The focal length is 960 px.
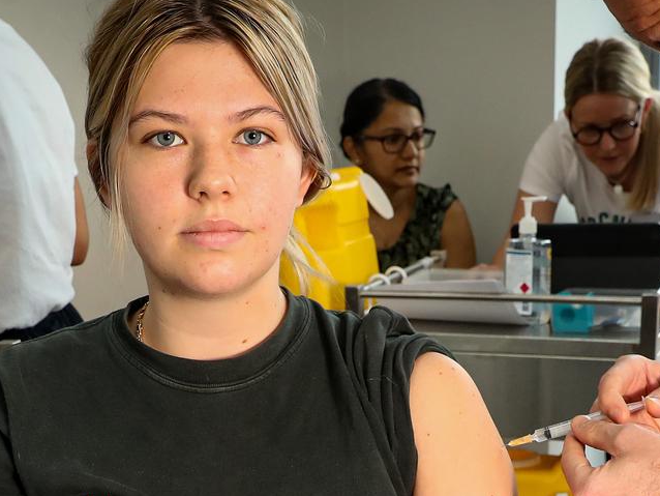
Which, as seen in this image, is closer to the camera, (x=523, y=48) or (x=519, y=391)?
(x=519, y=391)

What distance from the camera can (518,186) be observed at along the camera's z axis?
138 inches

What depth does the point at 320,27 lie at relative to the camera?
11.6ft

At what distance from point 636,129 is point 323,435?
6.54ft

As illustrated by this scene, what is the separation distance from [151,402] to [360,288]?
3.32 feet

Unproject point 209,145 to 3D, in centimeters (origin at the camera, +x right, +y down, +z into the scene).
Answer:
(-13, -11, 106)

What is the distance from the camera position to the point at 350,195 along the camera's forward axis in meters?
2.20

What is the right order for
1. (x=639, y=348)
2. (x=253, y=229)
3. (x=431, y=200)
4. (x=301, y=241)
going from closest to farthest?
(x=253, y=229) < (x=301, y=241) < (x=639, y=348) < (x=431, y=200)

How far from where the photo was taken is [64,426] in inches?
41.5

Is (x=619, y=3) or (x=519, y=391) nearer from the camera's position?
(x=619, y=3)

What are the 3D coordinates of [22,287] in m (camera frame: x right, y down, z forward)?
(-0.54, 0.07, 1.70)

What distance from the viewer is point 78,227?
1.99 meters

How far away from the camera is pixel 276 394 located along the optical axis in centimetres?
108

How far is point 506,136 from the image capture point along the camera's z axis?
3.63 meters

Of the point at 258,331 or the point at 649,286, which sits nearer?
the point at 258,331

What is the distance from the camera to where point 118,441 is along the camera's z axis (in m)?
1.04

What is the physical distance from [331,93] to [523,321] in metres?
1.96

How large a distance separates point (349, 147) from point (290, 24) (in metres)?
2.32

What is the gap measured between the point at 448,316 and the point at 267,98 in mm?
1103

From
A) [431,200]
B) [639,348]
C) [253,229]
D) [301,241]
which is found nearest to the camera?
[253,229]

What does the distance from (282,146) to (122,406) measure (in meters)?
0.34

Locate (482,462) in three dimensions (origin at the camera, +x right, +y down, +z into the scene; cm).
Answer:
(17, 24, 106)

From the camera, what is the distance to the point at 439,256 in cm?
296
